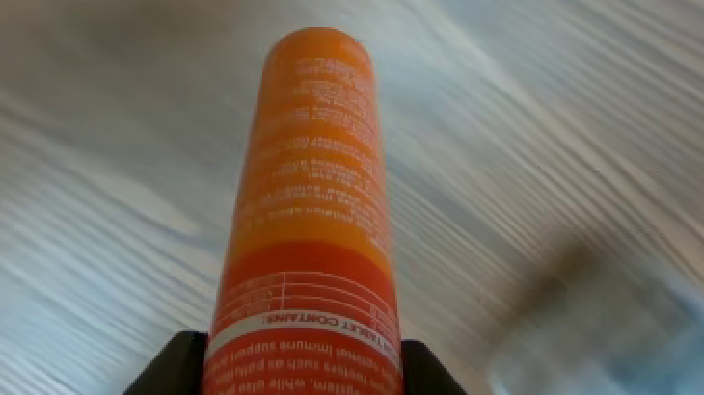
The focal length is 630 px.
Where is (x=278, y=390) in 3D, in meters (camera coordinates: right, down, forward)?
(-0.008, 0.022, 0.072)

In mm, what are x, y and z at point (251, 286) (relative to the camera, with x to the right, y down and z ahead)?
(-14, 12, 85)

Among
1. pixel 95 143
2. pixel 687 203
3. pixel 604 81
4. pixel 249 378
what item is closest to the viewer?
pixel 249 378

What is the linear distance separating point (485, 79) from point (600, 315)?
0.14m

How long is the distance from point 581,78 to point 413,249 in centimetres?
12.3

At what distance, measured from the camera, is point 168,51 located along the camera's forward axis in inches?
11.49

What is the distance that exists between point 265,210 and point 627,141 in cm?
29.2

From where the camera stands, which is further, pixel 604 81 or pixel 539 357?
pixel 539 357

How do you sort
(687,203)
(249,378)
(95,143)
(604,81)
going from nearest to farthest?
(249,378)
(95,143)
(604,81)
(687,203)

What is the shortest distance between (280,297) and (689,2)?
0.32 m

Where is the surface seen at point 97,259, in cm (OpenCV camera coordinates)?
(-13.3, 3.2, 31.9)

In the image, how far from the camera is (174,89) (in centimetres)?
29.8

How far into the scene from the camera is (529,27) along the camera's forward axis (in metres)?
0.31

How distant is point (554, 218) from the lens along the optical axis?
34.8 centimetres

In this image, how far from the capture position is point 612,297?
35.4 cm

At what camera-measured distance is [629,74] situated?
32.8 centimetres

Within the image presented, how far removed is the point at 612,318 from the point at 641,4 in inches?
6.26

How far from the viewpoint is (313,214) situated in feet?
0.31

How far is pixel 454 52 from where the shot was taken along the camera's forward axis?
1.023ft

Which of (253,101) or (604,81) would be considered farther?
(604,81)

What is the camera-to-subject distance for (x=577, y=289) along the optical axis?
363 mm

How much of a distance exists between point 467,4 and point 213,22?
0.12m

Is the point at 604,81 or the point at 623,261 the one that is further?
the point at 623,261
